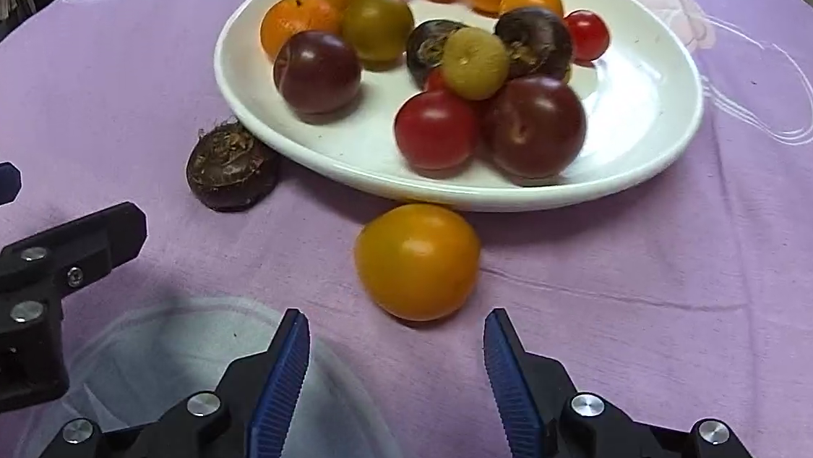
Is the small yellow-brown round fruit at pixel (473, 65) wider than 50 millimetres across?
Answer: No.
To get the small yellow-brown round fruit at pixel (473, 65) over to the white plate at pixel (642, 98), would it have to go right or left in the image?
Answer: right
